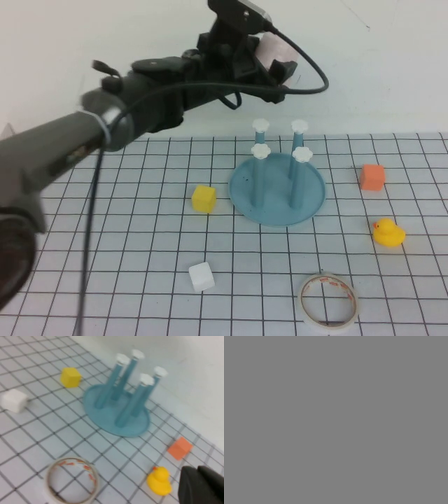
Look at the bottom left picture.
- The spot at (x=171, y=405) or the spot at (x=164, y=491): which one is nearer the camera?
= spot at (x=164, y=491)
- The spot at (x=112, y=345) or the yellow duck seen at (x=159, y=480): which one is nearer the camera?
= yellow duck seen at (x=159, y=480)
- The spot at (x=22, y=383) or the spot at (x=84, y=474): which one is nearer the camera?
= spot at (x=84, y=474)
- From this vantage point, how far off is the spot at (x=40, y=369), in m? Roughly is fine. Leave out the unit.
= 0.54
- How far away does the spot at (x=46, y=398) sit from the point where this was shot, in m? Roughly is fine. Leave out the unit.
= 0.47
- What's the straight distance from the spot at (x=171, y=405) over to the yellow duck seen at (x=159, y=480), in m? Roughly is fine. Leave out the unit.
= 0.28
